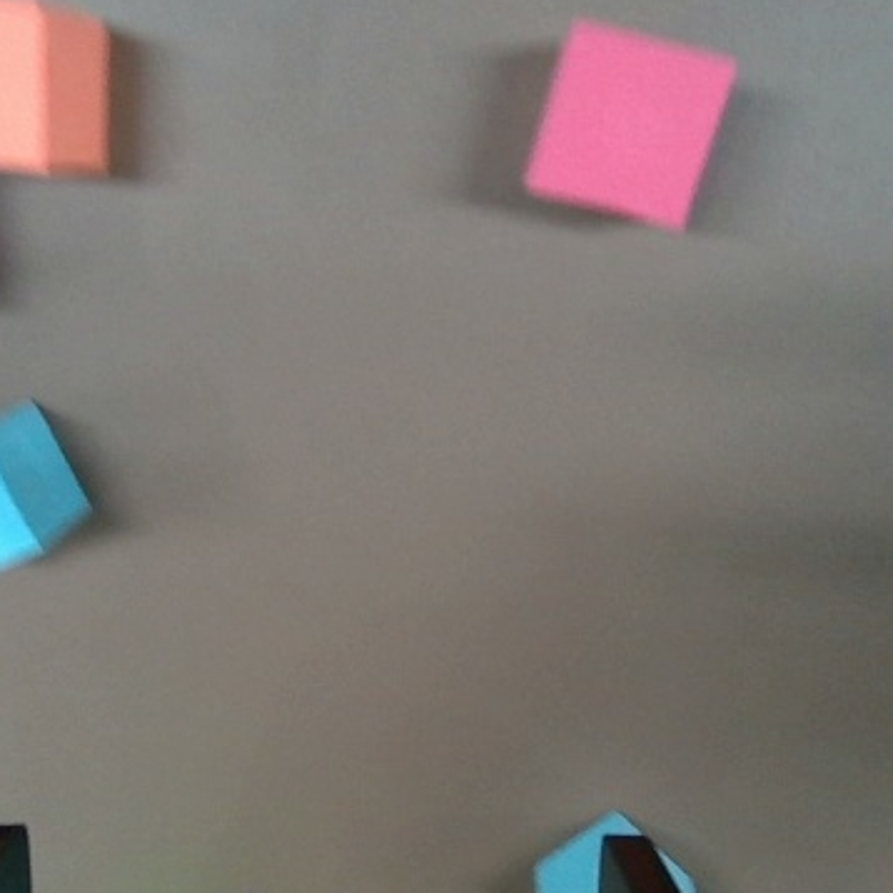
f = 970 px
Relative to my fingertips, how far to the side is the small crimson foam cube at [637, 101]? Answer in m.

Right by 0.10 metres

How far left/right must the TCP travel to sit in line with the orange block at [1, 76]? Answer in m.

Left by 0.13 metres

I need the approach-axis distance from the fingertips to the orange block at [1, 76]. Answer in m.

~0.22 metres

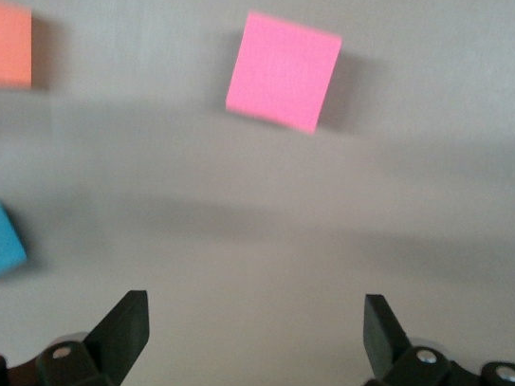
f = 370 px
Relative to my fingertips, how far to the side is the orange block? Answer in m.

Left by 0.20 metres

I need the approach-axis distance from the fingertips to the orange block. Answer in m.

~0.13 metres

